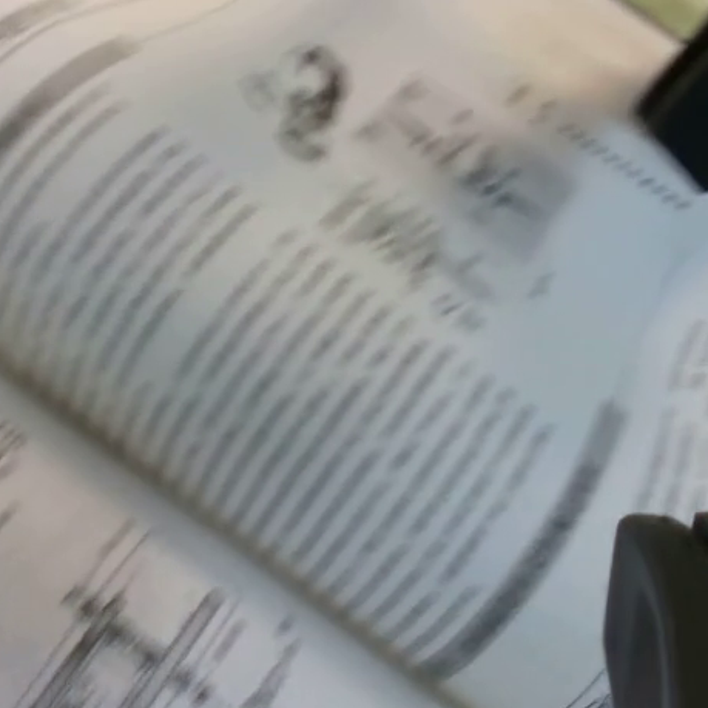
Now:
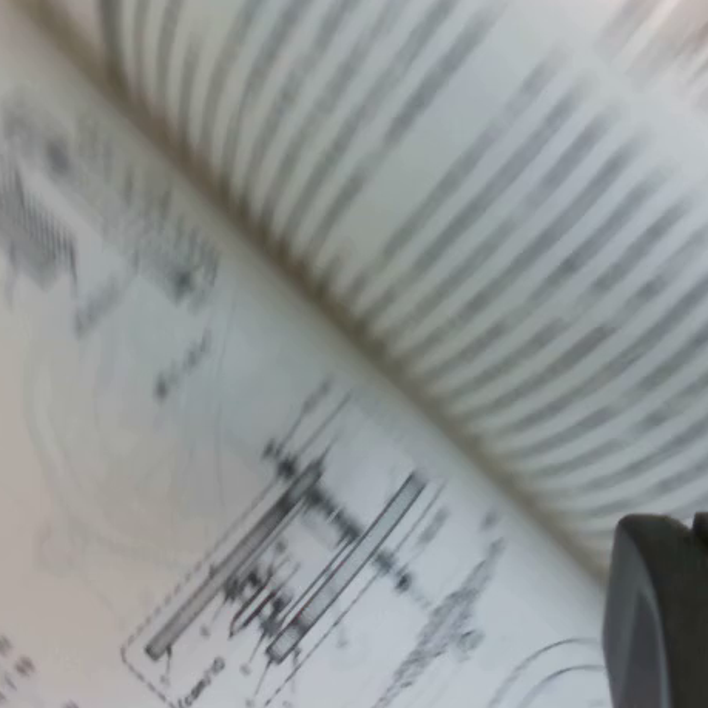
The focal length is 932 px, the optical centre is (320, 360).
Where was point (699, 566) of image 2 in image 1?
on the gripper
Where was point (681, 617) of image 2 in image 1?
on the gripper
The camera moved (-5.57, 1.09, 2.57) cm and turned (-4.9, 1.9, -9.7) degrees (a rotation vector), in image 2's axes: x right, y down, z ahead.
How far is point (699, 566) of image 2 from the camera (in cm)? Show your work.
Same point in image 1: it moves with the camera, so can't triangulate
Estimated depth ≈ 9.3 cm
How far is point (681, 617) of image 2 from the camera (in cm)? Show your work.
Same point in image 1: it moves with the camera, so can't triangulate
Estimated depth ≈ 8.2 cm
